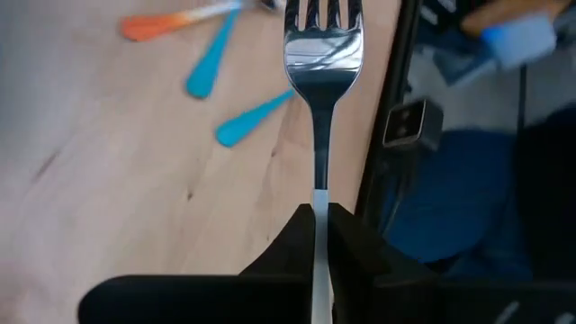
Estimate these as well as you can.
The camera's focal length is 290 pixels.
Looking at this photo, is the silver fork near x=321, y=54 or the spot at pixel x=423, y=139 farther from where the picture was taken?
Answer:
the spot at pixel x=423, y=139
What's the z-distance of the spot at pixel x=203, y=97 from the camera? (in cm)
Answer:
roughly 23.1 cm
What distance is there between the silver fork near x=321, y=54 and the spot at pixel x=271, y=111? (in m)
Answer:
roughly 0.163 m
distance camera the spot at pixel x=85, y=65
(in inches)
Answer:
roughly 7.9 in
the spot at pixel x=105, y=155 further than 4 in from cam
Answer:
yes
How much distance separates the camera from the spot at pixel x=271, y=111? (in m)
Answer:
roughly 0.255 m
